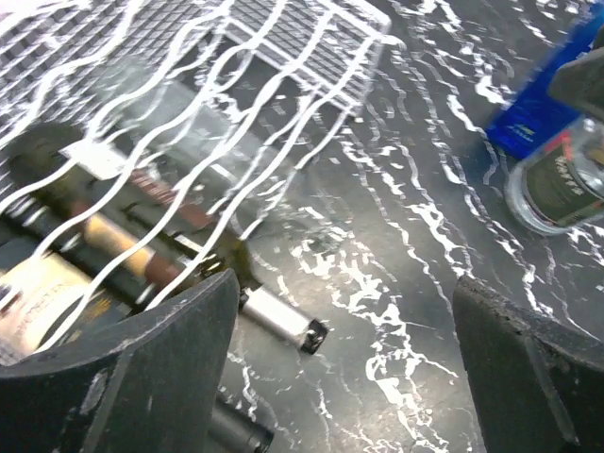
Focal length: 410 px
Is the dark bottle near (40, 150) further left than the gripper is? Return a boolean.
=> true
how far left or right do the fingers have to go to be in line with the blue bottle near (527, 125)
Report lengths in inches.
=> 7.8 inches right
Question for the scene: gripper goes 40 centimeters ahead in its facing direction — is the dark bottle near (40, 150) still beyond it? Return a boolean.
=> false
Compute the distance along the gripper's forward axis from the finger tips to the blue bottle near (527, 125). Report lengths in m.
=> 0.290 meters
